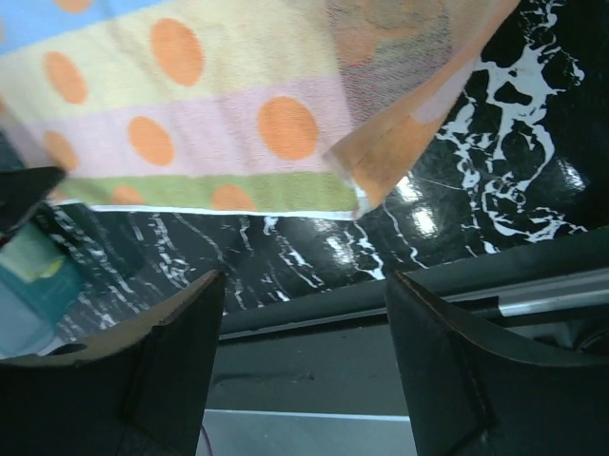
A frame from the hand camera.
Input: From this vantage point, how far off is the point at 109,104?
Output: 0.305 m
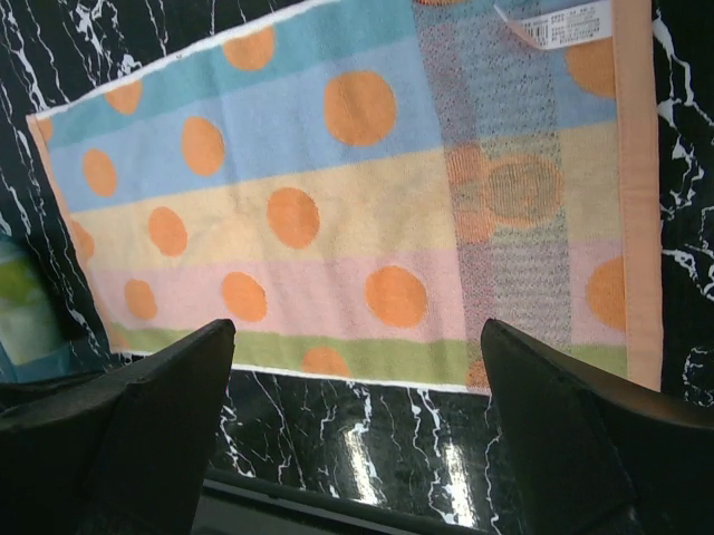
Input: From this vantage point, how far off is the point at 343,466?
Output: 0.370 m
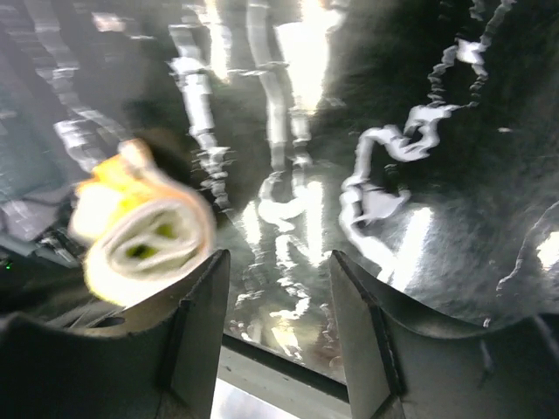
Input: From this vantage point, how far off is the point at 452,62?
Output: 0.087 m
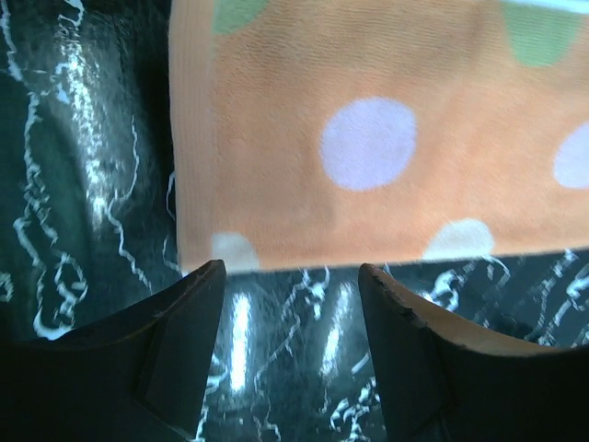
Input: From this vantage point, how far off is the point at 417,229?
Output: 0.195 m
